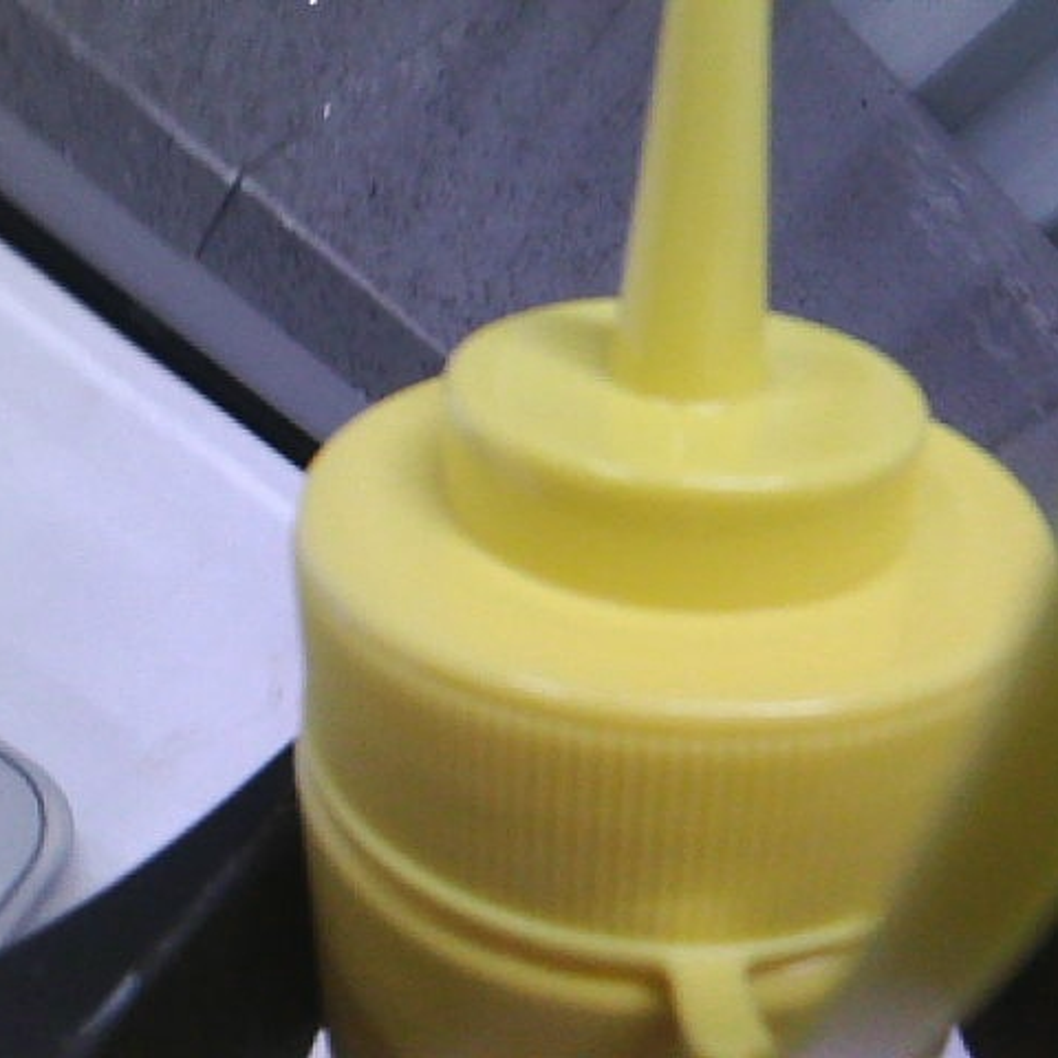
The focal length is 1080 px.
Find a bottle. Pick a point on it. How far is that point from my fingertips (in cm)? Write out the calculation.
Where the fingertips would meet: at (669, 801), depth: about 11.7 cm
Bottle: at (671, 600), depth: about 6.9 cm
Forward = object depth - fingertip depth = 6.9 - 11.7 = -4.8 cm
Right of the fingertips: about -0.1 cm
Down from the fingertips: about -2.6 cm
Straight-line distance = sqrt(forward^2 + right^2 + down^2) = sqrt((-4.8)^2 + (-0.1)^2 + (-2.6)^2) = 5.5 cm
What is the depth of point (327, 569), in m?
0.074
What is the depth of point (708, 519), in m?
0.067
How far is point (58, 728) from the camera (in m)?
0.324
